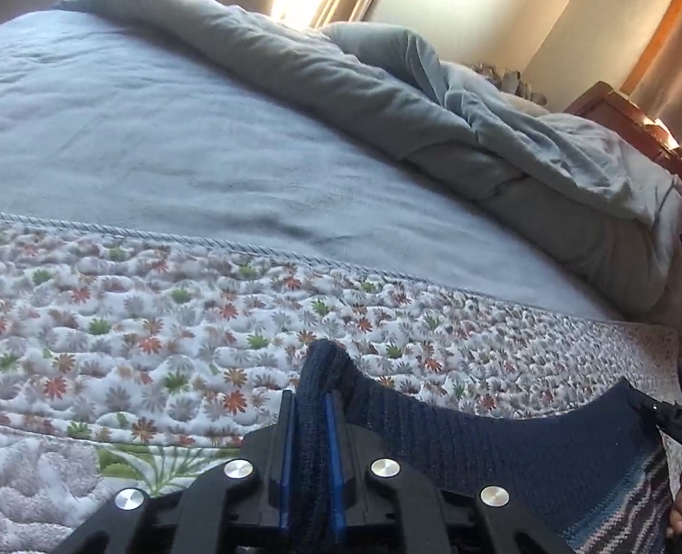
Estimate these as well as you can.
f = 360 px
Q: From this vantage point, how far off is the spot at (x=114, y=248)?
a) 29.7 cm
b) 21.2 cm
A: b)
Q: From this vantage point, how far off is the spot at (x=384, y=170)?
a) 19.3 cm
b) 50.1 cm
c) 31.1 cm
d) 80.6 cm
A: b)
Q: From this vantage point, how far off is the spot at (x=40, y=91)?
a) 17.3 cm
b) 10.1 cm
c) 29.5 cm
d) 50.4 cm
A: c)
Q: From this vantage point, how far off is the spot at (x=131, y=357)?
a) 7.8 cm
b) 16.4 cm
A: b)
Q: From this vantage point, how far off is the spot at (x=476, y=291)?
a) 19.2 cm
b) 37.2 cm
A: b)
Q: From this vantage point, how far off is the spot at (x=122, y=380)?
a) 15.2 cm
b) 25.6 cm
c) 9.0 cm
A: a)
